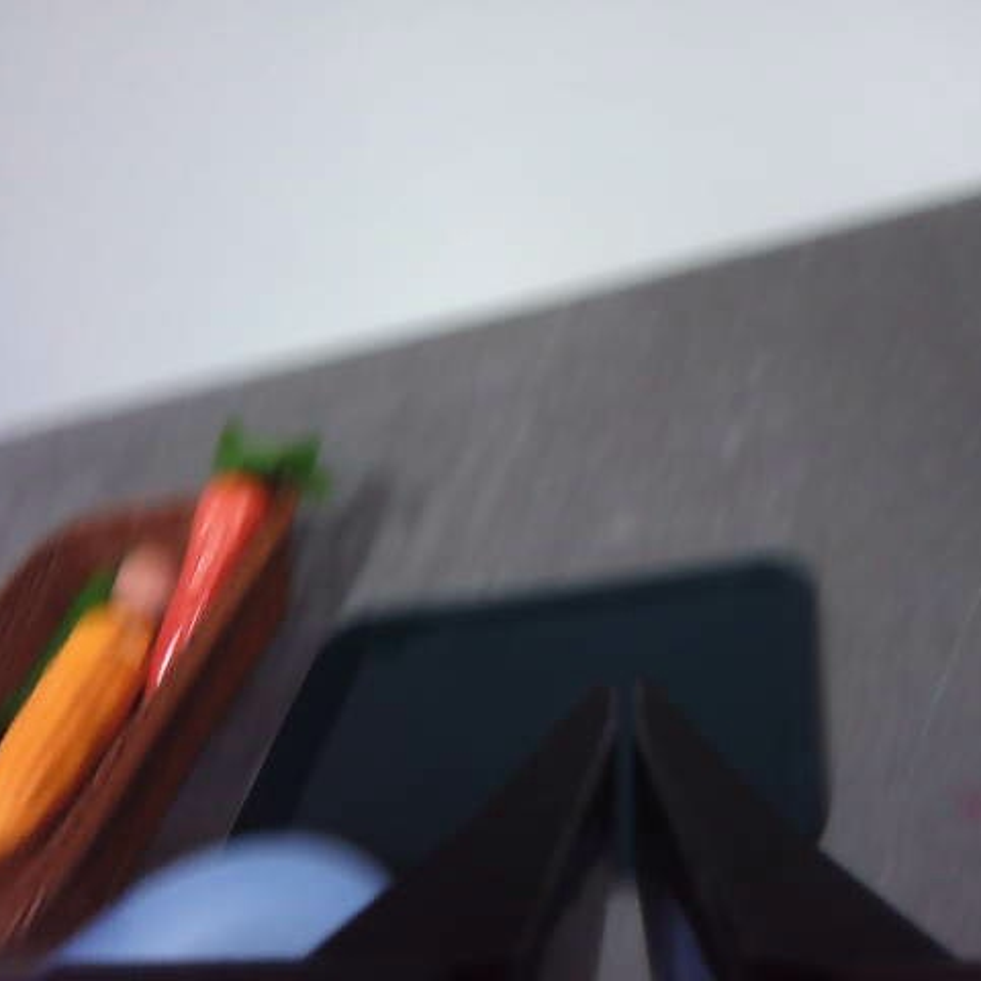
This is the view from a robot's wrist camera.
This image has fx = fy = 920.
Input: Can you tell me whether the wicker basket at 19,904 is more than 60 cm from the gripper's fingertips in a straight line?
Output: no
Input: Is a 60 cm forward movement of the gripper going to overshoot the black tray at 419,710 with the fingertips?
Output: yes
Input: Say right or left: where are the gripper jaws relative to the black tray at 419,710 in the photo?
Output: right
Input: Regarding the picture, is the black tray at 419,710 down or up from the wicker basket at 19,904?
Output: up
